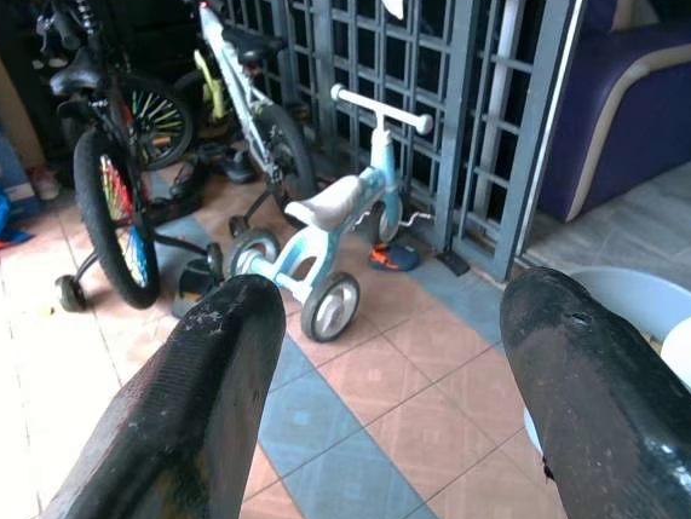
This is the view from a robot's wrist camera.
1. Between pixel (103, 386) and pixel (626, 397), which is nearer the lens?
pixel (626, 397)
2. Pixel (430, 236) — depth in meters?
around 1.43 metres
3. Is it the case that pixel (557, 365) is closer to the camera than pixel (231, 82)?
yes
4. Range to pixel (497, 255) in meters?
around 1.29 metres
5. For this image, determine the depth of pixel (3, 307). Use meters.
around 1.34 metres
